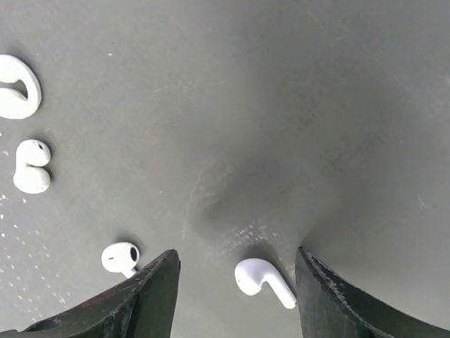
Along the direction of approach, how far does the glossy earbud at pixel 32,179 lie ahead of the tips in cm? No need to be exact. Reply in plain English.
=> 5 cm forward.
depth from camera for the white earbud at pixel 8,103
(in cm) No need to be exact. Reply in plain English.
=> That's 16 cm.
am I lined up on the glossy earbud at pixel 32,179 to within 5 cm
=> No
Gripper needs to go left or right to reach the white earbud at pixel 8,103? Reply in plain English.
=> The white earbud at pixel 8,103? left.
